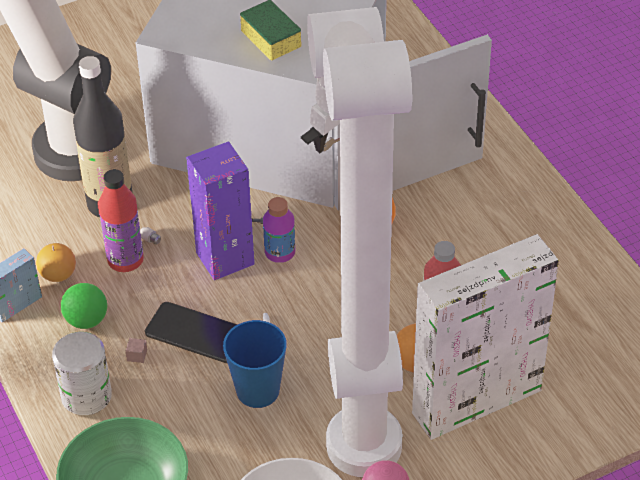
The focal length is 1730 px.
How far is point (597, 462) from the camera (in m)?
2.45
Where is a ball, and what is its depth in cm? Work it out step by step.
Position in the image: (84, 305)
Edge pixels: (61, 306), (106, 306)
Span in the image = 106 - 61 = 45 px
True span: about 6.7 cm
Depth = focal length * true span / span in the image = 1730 * 6.7 / 45 = 257.6 cm
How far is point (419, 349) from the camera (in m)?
2.38
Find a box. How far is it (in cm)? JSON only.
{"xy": [482, 335], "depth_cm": 235.6}
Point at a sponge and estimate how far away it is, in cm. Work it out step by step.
Position in the image: (270, 29)
Edge pixels: (249, 8), (292, 50)
Span in the image = sqrt((292 - 249)^2 + (50 - 8)^2) = 60 px
True span: about 9.5 cm
Depth = focal length * true span / span in the image = 1730 * 9.5 / 60 = 273.9 cm
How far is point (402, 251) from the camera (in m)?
2.72
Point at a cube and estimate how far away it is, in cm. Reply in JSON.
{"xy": [136, 350], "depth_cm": 256.4}
